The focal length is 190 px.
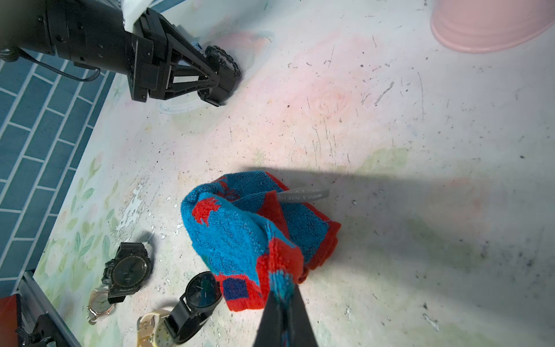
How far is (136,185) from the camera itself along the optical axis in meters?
0.374

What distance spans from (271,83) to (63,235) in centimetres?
58.3

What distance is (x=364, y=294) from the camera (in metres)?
0.169

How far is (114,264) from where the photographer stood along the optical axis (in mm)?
263

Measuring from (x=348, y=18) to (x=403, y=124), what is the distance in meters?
0.163

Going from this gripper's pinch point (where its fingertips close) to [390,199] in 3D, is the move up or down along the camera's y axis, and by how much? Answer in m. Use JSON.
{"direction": "up", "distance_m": 0.034}

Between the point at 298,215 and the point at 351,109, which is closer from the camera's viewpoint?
the point at 298,215

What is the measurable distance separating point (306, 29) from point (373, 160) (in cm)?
21.3

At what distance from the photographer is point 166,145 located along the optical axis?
14.21 inches

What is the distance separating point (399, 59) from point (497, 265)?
19.5 centimetres

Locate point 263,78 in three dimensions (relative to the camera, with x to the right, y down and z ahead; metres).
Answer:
(-0.026, -0.144, 0.296)

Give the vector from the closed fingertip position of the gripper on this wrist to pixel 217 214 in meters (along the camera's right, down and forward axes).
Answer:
(-0.043, -0.028, 0.039)

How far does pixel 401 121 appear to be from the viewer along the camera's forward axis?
0.193 m

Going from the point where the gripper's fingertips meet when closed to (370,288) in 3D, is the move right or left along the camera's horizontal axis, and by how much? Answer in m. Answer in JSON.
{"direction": "right", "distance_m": 0.077}

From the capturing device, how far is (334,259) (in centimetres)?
18.6

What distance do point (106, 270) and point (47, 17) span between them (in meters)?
0.261

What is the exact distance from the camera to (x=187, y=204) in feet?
0.506

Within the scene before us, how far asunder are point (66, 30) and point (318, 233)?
0.290m

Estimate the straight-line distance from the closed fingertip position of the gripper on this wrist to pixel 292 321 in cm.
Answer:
2.7

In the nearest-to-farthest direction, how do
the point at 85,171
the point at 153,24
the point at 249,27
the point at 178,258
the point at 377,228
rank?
the point at 377,228, the point at 153,24, the point at 178,258, the point at 249,27, the point at 85,171

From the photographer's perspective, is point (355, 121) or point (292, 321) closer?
point (292, 321)

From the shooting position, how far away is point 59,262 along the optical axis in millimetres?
432

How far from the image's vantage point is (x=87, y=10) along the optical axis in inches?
7.06

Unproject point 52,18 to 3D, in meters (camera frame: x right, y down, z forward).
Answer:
(-0.198, -0.131, 0.170)

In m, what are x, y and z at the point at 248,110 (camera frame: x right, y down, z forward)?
(-0.047, -0.097, 0.291)

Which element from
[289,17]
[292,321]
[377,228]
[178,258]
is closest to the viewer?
[292,321]

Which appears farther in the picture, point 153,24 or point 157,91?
point 157,91
